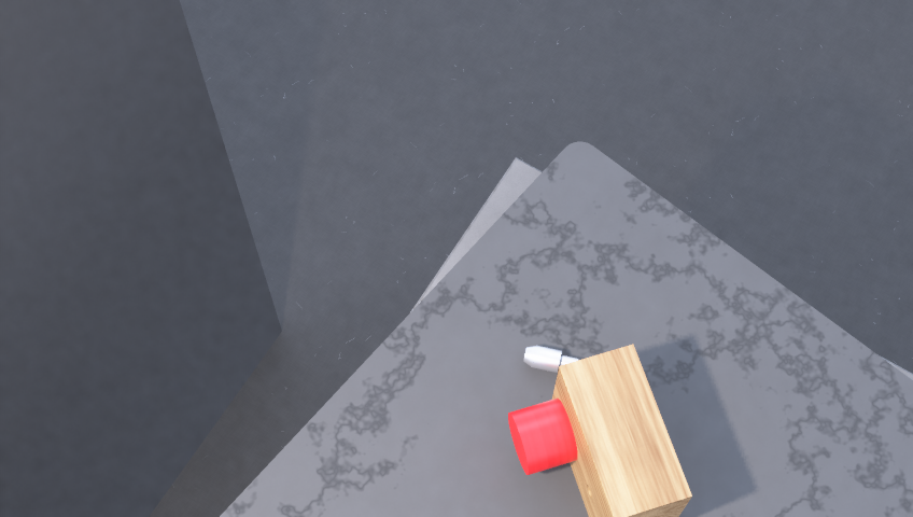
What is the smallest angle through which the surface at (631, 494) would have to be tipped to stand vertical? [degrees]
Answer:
90 deg.
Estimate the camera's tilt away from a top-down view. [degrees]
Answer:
24 deg.
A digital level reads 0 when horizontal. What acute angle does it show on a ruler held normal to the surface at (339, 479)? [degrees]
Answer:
90 deg.
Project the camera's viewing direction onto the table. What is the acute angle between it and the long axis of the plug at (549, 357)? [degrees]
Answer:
78 deg.
